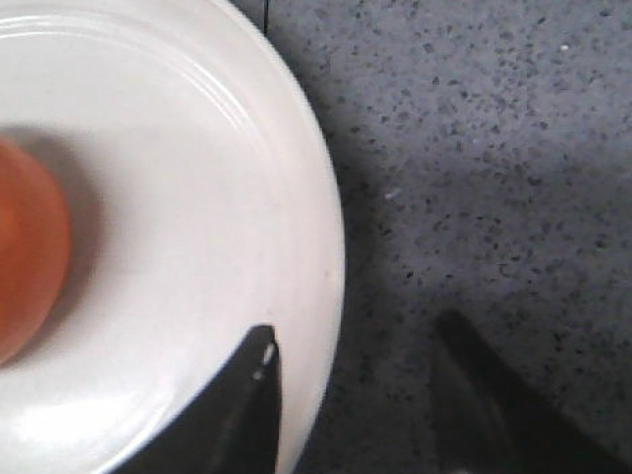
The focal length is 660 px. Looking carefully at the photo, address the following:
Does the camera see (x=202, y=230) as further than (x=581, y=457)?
Yes

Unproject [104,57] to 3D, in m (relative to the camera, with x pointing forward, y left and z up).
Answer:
(0.213, 0.067, 0.058)

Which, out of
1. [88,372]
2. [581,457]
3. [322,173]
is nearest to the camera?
[581,457]

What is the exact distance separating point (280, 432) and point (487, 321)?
101 mm

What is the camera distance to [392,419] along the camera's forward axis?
0.189m

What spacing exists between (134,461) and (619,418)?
0.149 metres

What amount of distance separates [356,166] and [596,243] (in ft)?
0.244

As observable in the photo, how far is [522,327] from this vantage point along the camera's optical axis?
0.189 meters

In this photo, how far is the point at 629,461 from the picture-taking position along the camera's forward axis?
0.180 metres

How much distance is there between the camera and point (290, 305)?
187 millimetres

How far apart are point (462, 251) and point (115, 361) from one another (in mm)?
106

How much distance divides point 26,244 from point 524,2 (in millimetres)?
164

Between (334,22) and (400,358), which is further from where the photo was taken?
(334,22)

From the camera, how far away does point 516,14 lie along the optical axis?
0.207 m

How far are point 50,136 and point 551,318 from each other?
16.4 centimetres

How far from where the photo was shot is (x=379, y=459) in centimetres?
18.7

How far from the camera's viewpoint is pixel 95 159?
0.213m

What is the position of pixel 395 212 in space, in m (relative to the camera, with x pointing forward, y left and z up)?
(0.200, -0.024, 0.008)

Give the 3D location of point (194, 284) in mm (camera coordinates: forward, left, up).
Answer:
(200, 36, -14)

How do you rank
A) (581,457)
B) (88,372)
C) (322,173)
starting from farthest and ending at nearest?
(88,372) → (322,173) → (581,457)

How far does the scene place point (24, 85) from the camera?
0.217m

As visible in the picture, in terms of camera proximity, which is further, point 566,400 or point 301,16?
point 301,16

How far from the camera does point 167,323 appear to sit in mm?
199
